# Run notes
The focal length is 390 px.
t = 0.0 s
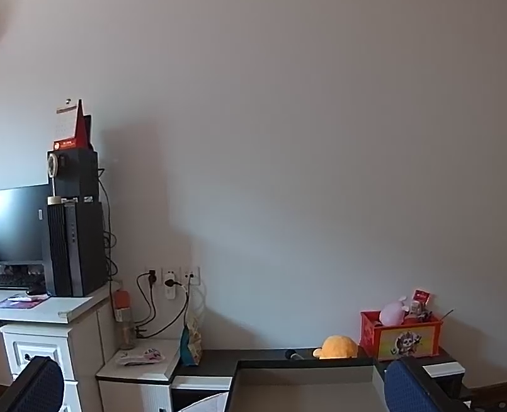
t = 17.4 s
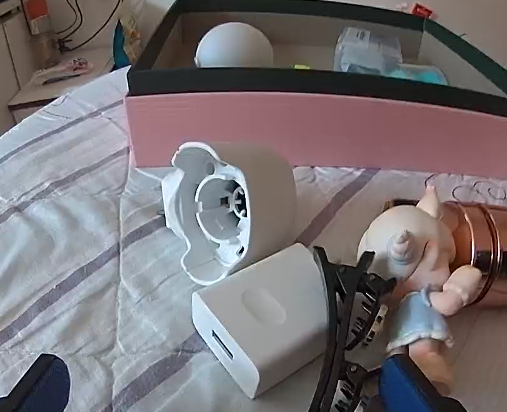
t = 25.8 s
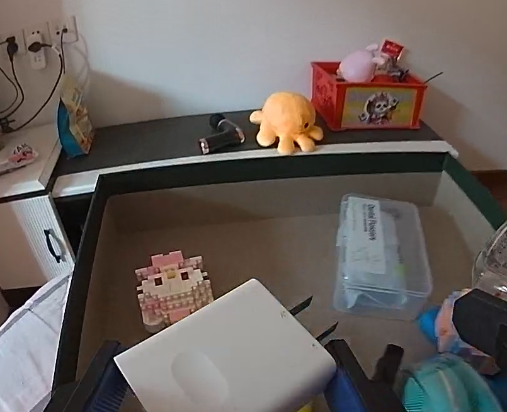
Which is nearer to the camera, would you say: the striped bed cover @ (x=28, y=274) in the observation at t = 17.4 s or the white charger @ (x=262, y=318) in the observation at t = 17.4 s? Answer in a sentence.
Of the striped bed cover @ (x=28, y=274) in the observation at t = 17.4 s and the white charger @ (x=262, y=318) in the observation at t = 17.4 s, nearest the camera position is the white charger.
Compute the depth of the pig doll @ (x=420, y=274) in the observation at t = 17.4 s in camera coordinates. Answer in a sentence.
The pig doll @ (x=420, y=274) in the observation at t = 17.4 s lies at roughly 0.12 metres from the camera.
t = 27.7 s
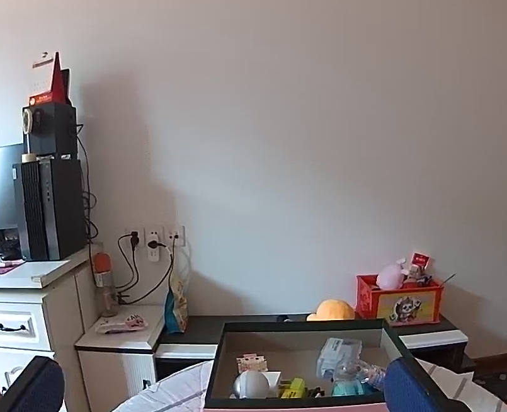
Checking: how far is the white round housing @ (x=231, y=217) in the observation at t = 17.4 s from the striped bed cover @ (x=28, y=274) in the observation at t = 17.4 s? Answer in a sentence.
The Euclidean distance from the white round housing @ (x=231, y=217) in the observation at t = 17.4 s to the striped bed cover @ (x=28, y=274) in the observation at t = 17.4 s measures 0.10 metres.
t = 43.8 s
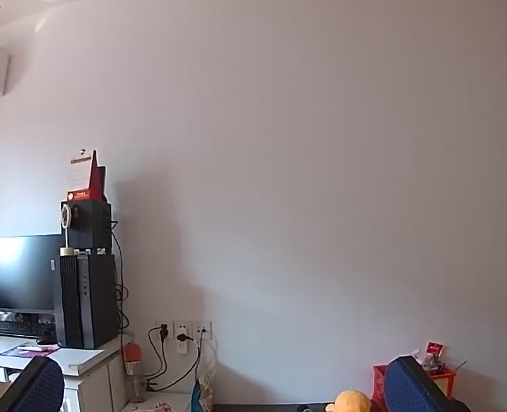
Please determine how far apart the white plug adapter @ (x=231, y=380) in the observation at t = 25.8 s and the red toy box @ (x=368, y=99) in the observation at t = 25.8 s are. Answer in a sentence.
The 3D distance between the white plug adapter @ (x=231, y=380) in the observation at t = 25.8 s and the red toy box @ (x=368, y=99) in the observation at t = 25.8 s comes to 1.15 metres.
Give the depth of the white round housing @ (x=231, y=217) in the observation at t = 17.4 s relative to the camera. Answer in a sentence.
In camera coordinates, the white round housing @ (x=231, y=217) in the observation at t = 17.4 s has a depth of 0.16 metres.
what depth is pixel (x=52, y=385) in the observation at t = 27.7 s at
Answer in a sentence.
The distance between the lens and pixel (x=52, y=385) in the observation at t = 27.7 s is 0.09 metres.
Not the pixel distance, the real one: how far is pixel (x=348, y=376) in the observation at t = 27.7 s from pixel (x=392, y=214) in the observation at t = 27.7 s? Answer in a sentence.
In the real scene, pixel (x=348, y=376) in the observation at t = 27.7 s and pixel (x=392, y=214) in the observation at t = 27.7 s are separated by 1.22 metres, point to point.
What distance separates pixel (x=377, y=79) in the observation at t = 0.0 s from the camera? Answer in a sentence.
The depth of pixel (x=377, y=79) in the observation at t = 0.0 s is 1.71 metres.
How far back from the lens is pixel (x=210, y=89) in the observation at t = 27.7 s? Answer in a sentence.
The distance between the lens and pixel (x=210, y=89) in the observation at t = 27.7 s is 1.56 metres.
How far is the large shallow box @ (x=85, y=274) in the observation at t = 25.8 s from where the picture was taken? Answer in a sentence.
Relative to the camera, the large shallow box @ (x=85, y=274) in the observation at t = 25.8 s sits at a depth of 0.20 metres.
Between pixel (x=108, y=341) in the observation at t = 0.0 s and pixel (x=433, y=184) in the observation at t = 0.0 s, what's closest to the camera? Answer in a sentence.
Between pixel (x=108, y=341) in the observation at t = 0.0 s and pixel (x=433, y=184) in the observation at t = 0.0 s, the lens is nearest to pixel (x=108, y=341) in the observation at t = 0.0 s.
